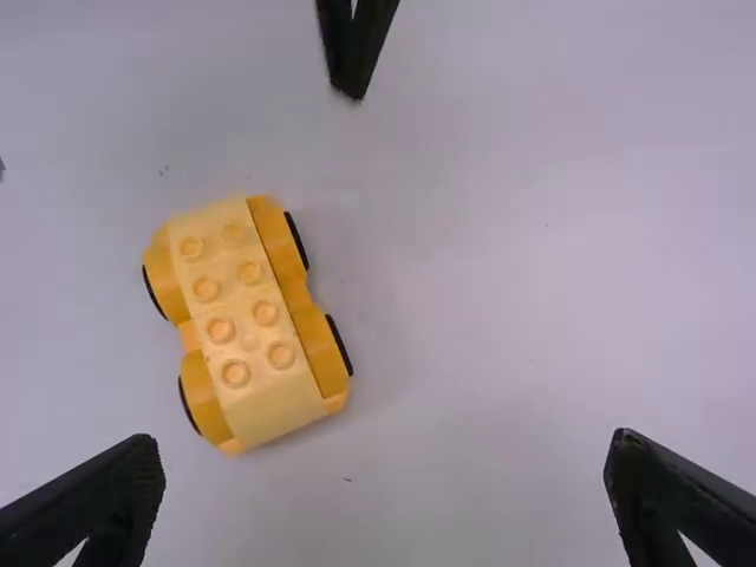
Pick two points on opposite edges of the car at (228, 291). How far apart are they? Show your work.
Physical size ≈ 8.8 cm
Edges: (196, 210), (287, 434)
Size in the image = √((287 − 196)² + (434 − 210)²) = 242 px
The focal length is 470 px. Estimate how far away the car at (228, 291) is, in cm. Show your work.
Distance from the camera = focal length × physical size ÷ size in the image = 470 × 8.8 ÷ 242 = 17.1 cm
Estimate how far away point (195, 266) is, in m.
0.16
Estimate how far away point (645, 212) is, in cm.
22.8
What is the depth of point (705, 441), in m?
0.20
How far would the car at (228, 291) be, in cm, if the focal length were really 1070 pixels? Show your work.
Distance from the camera = focal length × physical size ÷ size in the image = 1070 × 8.8 ÷ 242 = 38.9 cm
